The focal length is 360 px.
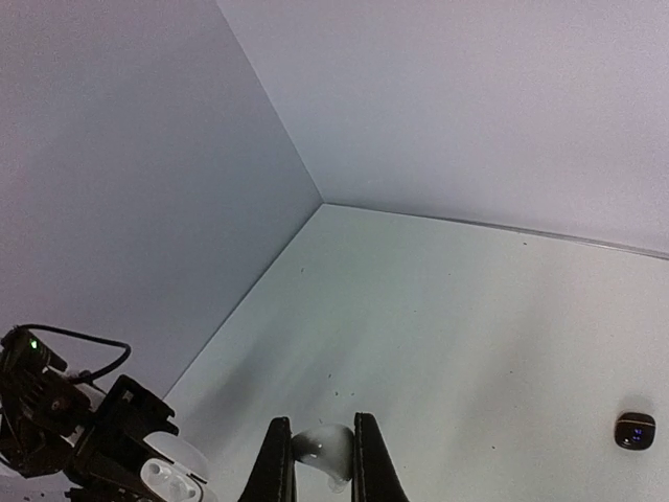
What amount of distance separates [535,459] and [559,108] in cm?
45.0

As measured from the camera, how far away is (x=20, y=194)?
0.40 metres

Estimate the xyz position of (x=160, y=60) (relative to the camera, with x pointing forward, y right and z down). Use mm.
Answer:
(522, -292, -335)

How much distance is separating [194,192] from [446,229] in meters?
0.48

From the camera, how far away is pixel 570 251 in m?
0.50

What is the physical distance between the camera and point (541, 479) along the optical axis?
309 millimetres

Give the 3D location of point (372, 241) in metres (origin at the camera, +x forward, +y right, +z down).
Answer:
(0.718, 0.091, -0.021)

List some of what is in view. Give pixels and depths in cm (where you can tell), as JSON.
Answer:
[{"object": "white earbud", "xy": [326, 449], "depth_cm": 8.5}, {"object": "small black case", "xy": [635, 430]}]

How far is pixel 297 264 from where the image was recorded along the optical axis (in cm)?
76.1

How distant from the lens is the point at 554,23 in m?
0.31

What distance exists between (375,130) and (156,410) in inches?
22.08

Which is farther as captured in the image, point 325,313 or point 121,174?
point 325,313

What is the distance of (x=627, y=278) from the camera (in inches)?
16.47

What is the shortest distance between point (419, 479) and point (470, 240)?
41.2cm

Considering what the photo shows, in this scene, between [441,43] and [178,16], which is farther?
[178,16]

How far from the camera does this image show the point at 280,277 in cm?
75.2

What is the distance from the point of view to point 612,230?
468mm

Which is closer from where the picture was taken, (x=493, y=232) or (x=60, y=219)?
(x=60, y=219)
